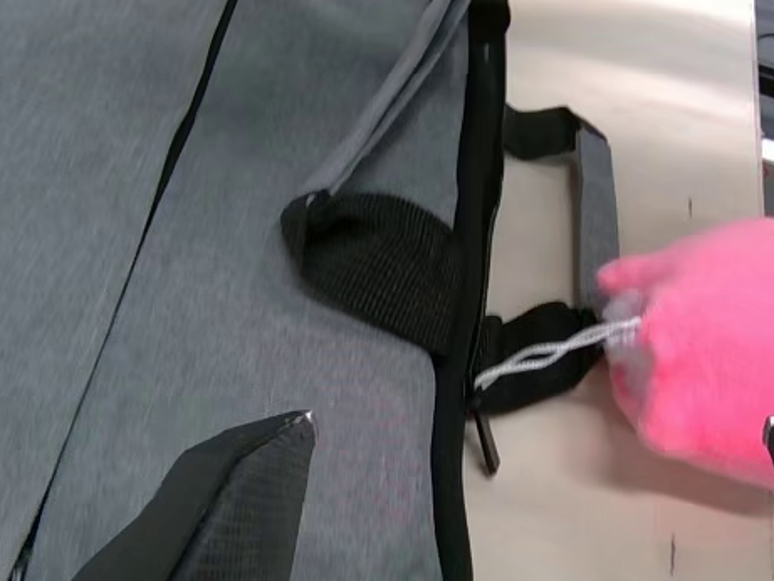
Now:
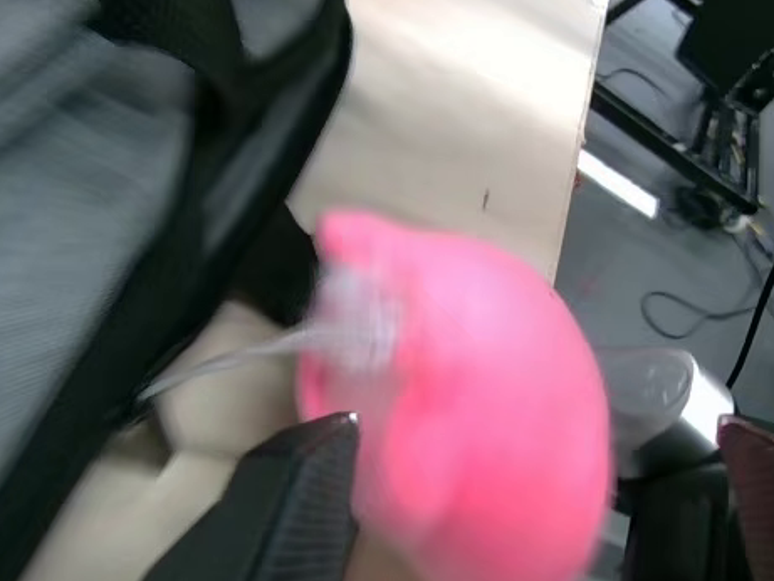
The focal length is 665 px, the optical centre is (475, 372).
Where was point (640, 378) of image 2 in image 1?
out of view
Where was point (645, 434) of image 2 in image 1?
out of view
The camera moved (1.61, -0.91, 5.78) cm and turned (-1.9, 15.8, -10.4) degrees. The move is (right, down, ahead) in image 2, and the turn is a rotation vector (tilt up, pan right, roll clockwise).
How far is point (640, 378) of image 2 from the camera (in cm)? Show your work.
Same point in image 1: out of view, so can't triangulate
Estimated depth ≈ 41.2 cm
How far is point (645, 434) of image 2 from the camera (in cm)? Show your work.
Same point in image 1: out of view, so can't triangulate
Estimated depth ≈ 38.9 cm
